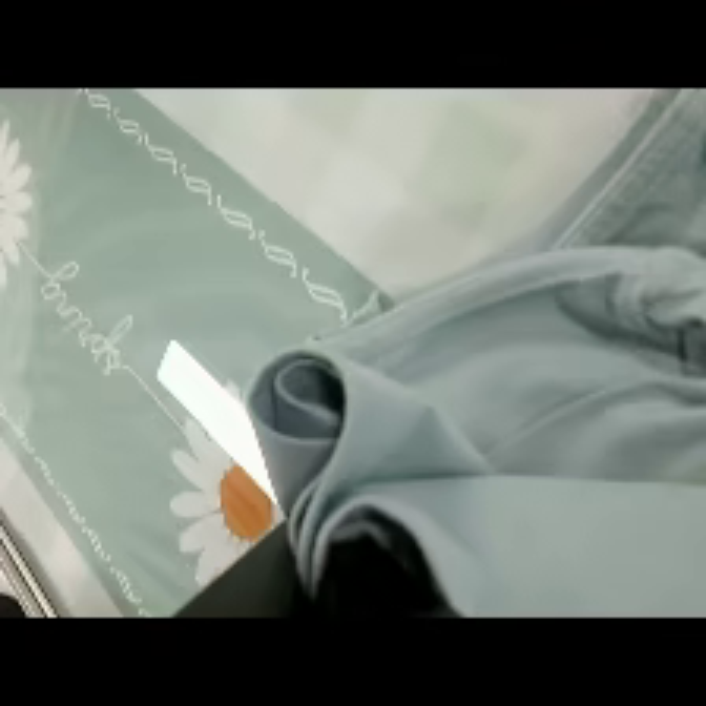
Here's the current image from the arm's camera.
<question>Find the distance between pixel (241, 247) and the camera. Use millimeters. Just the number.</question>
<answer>389</answer>
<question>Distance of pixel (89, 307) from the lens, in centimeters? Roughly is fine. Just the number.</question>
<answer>49</answer>
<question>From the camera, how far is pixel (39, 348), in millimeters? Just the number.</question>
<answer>534</answer>
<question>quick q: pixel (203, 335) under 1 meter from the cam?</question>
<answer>yes</answer>
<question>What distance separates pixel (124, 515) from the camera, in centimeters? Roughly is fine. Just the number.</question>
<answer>48</answer>
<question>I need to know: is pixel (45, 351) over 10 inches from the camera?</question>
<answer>yes</answer>
